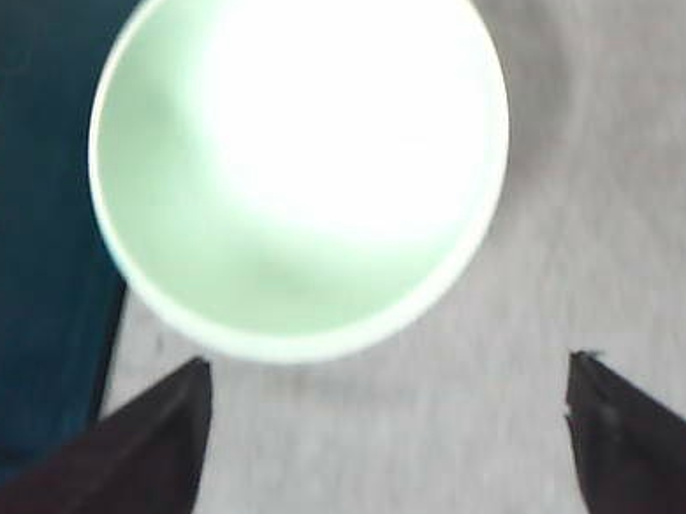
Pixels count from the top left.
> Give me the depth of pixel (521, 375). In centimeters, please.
28.0 cm, roughly.
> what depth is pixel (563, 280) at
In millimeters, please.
It's about 279 mm away.
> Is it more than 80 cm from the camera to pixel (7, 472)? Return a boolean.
false
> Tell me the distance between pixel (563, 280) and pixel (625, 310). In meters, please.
Around 0.023 m.
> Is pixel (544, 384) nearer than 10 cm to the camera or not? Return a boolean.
false
